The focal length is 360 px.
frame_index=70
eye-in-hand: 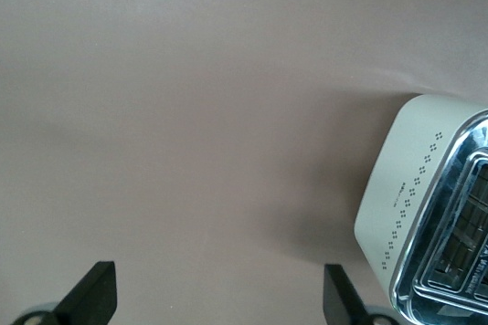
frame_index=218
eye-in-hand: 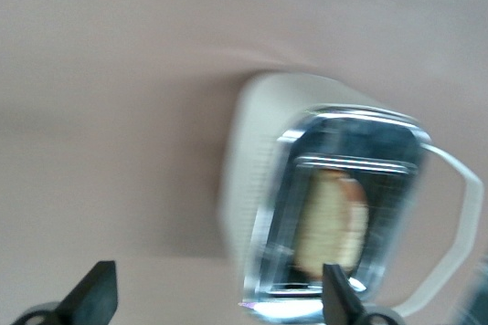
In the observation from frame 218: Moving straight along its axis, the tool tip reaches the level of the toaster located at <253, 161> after 21.9 cm.
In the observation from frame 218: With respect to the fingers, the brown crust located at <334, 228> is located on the right.
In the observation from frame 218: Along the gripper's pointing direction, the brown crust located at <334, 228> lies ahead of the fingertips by 15.1 cm.
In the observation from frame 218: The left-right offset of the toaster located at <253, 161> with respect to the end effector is 2.1 cm to the right.
